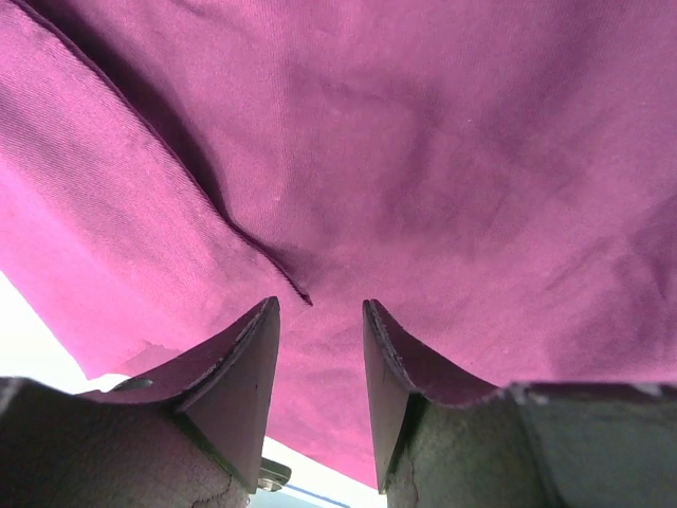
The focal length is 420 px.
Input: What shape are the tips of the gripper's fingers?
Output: Tapered and pointed
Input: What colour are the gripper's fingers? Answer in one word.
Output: Grey
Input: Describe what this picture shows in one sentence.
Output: A two-fingered grey gripper is held over a large piece of purplish-pink fabric with a dark hemmed edge, lying on a white surface.
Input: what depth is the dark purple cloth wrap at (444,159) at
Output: About 12.7 centimetres.
